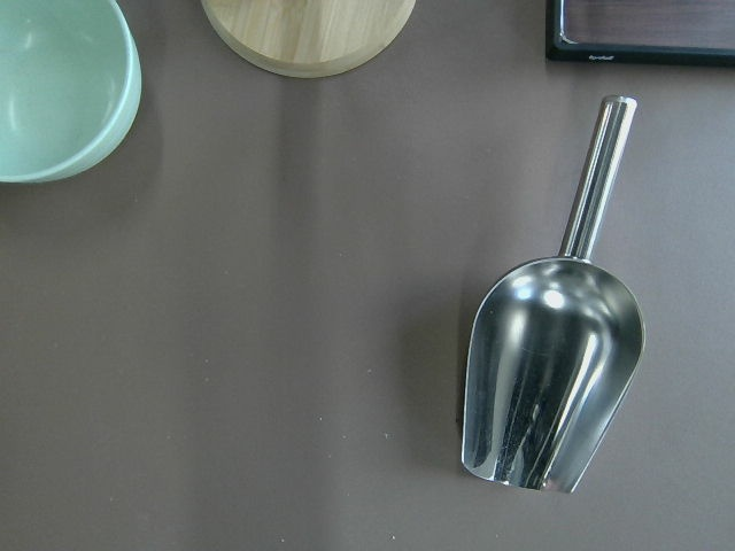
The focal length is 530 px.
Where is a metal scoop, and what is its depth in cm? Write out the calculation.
Pixel: (557, 330)
Edges: (511, 271), (641, 319)
Size in pixels = sqrt((641 - 511)**2 + (319 - 271)**2) = 139 px
Physical size ~ 7.7 cm
Depth = focal length * physical size / size in pixels = 530 * 7.7 / 139 = 29.4 cm
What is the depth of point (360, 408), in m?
0.342
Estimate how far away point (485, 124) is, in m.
0.352
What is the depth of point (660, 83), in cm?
35.3
